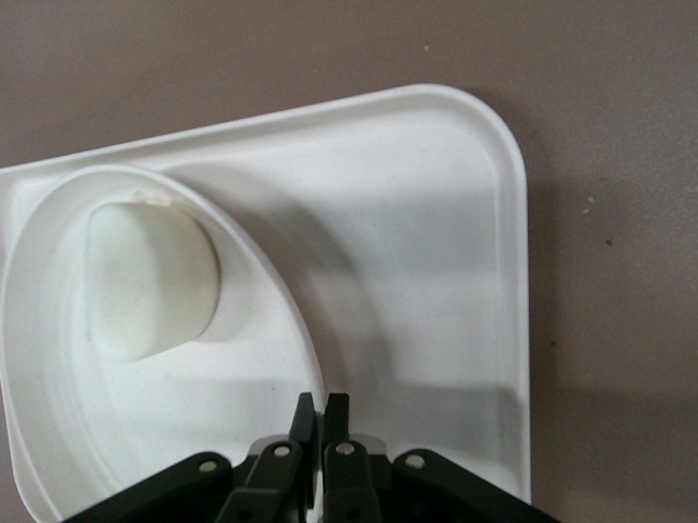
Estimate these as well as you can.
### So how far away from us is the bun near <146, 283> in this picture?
around 157mm

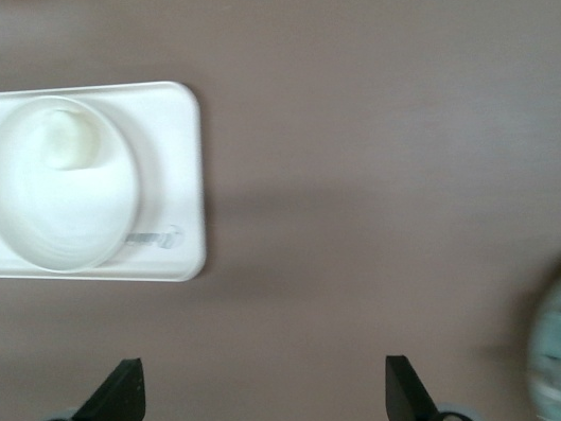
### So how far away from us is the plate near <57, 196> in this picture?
around 487mm

